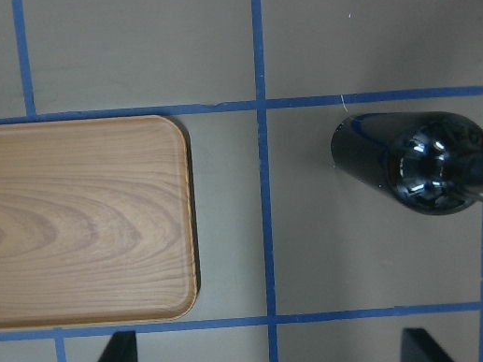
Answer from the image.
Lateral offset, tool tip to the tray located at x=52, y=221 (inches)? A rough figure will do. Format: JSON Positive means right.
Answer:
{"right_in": -8}
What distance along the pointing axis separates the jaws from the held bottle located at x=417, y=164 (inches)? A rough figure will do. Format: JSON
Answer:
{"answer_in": 5}
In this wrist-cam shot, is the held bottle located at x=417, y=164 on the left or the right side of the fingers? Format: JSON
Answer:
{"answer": "right"}
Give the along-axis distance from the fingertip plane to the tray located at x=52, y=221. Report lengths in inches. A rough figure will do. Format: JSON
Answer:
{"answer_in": 12}
